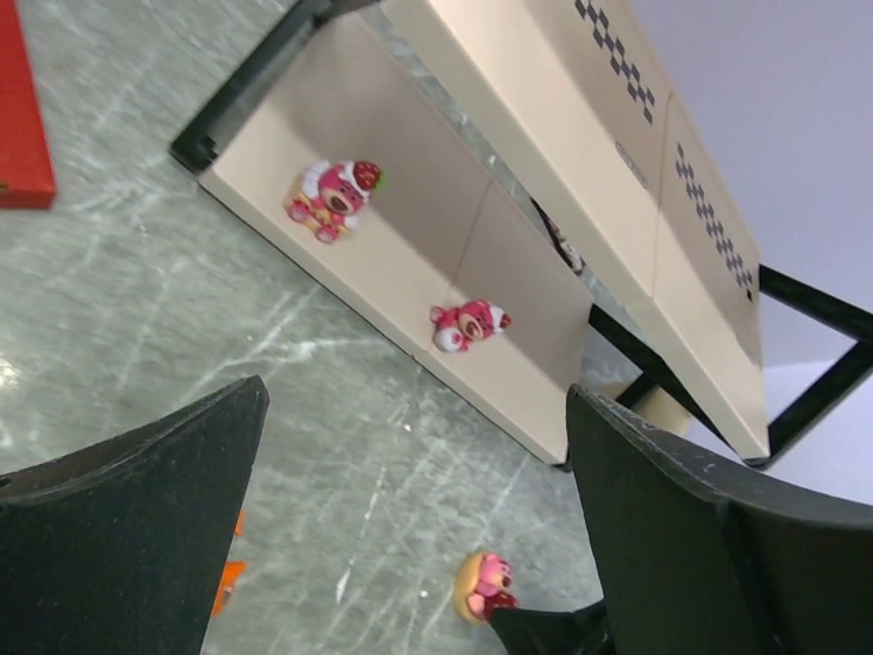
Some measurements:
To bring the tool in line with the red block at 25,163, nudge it left.
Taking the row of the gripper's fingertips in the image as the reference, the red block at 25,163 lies above it.
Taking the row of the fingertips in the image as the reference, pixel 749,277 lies above it.
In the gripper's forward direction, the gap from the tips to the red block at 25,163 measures 17 centimeters.
